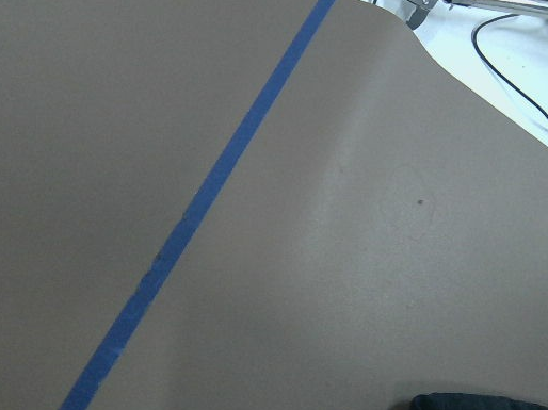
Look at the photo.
**Could you estimate how far the surface at (x=437, y=265) is from the camera, in centimetres?**
about 31.2 cm

**I'd like the distance from the camera to the surface at (x=416, y=12). Report lengths in centimetres.**
about 51.9 cm

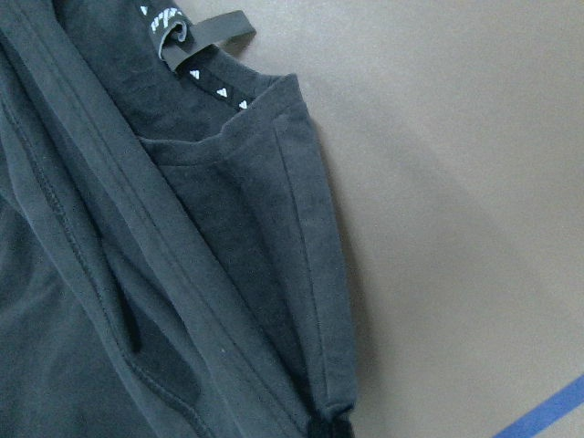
**Could you estimate how far the surface at (x=376, y=241) is from the camera, in centimetres?**
about 22.1 cm

**I'd like the distance from the camera to the surface at (x=458, y=173). Report lengths in centimetres.**
about 21.3 cm

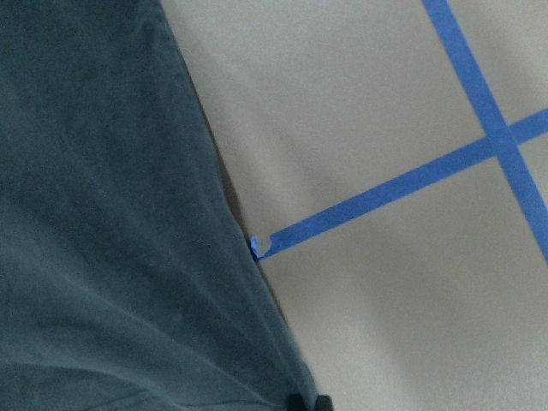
**Could you estimate how far the surface at (x=107, y=294) is from the camera, in centimetres?**
about 19.1 cm

**I'd like the distance from the camera to the surface at (x=276, y=176). Report lengths in centimetres.**
about 20.3 cm

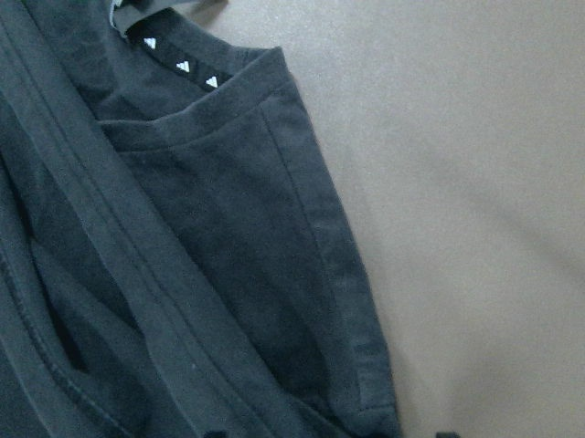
**Could you estimate how far the surface at (x=505, y=388) is from the camera, in centimetres?**
about 14.7 cm

**I'd like the distance from the camera to the surface at (x=469, y=417). Report lengths in centimetres.**
about 14.8 cm

